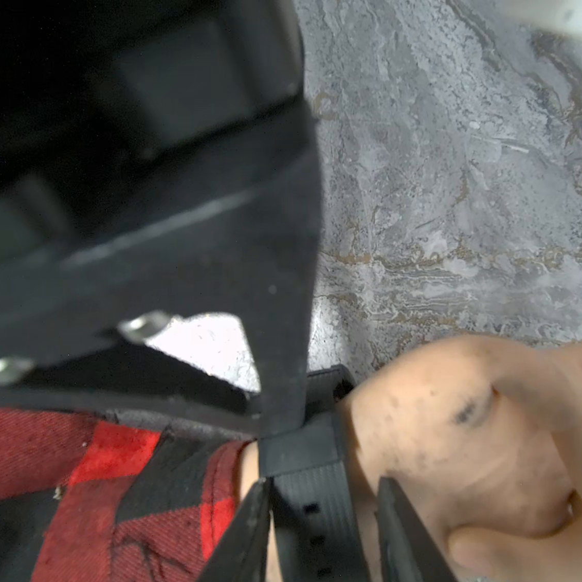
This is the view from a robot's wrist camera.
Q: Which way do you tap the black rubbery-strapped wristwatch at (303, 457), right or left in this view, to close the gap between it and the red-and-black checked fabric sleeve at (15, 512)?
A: left
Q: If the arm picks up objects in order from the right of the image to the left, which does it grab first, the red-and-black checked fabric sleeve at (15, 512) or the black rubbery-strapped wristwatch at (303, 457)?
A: the black rubbery-strapped wristwatch
